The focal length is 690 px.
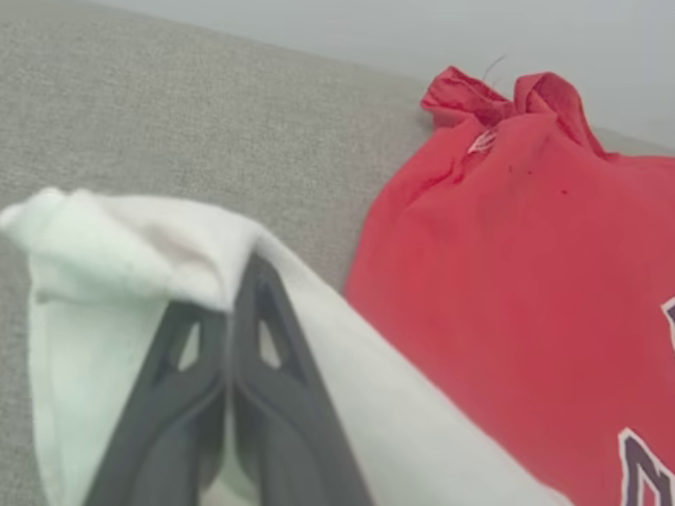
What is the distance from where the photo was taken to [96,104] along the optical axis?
30.0 cm

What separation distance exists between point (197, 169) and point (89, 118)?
5.5 centimetres

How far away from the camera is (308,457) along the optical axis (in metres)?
0.070

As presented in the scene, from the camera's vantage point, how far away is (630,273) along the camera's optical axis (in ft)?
1.027

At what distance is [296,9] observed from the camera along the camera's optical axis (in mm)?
569

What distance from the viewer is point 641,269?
319 millimetres

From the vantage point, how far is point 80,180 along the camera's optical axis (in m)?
0.255

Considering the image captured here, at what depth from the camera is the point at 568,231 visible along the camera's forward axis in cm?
32.0

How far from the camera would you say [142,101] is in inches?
12.38

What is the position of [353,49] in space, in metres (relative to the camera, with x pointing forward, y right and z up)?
(0.596, 0.013, 0.177)

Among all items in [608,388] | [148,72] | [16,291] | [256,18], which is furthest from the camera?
[256,18]

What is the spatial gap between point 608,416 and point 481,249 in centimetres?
7.5

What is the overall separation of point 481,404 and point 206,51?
0.257m

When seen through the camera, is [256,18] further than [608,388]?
Yes

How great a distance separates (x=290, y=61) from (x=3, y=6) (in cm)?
16.8

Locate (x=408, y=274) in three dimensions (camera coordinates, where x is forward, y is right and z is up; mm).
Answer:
(260, 25, -8)

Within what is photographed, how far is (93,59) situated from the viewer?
334mm

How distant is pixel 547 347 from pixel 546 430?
39 mm

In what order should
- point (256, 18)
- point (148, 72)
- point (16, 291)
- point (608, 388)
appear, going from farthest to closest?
point (256, 18) > point (148, 72) > point (608, 388) > point (16, 291)

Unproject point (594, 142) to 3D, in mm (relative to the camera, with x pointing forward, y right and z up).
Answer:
(389, 138, 61)

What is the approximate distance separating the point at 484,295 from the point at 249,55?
0.216 meters

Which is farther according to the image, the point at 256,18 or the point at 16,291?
the point at 256,18
